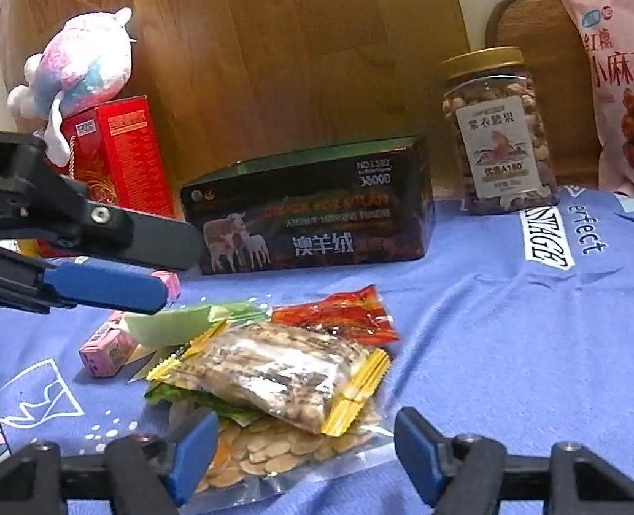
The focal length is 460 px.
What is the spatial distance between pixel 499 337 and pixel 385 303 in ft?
0.26

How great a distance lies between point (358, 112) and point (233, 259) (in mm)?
235

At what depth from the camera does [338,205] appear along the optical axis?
12.34 inches

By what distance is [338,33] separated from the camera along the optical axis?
0.46 meters

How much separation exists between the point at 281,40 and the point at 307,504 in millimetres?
482

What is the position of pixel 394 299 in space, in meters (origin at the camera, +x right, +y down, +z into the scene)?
(0.046, 0.024, 0.265)

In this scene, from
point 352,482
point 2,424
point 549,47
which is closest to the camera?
point 352,482

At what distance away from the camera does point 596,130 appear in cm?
36.8

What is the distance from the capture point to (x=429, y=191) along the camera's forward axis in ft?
1.21

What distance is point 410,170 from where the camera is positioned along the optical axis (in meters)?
0.30

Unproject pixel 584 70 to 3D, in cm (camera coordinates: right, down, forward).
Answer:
(25.6, -18.8, 36.1)

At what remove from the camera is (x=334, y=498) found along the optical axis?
137 millimetres

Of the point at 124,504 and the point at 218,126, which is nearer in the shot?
the point at 124,504

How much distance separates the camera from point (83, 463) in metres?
0.07

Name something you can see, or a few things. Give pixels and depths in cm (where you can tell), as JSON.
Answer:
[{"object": "clear seed bag", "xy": [280, 455]}, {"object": "red box", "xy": [114, 160], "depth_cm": 51.6}, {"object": "plush toy", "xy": [83, 62], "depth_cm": 48.6}, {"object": "open dark tin box", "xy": [310, 215], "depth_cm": 32.1}, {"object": "nut jar", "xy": [498, 129], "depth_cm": 34.3}, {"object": "yellow-edged nut packet", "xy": [280, 378], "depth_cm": 14.7}]

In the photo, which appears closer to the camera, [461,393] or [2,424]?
[461,393]

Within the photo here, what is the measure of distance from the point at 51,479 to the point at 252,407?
87 millimetres

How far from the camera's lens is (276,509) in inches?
5.27
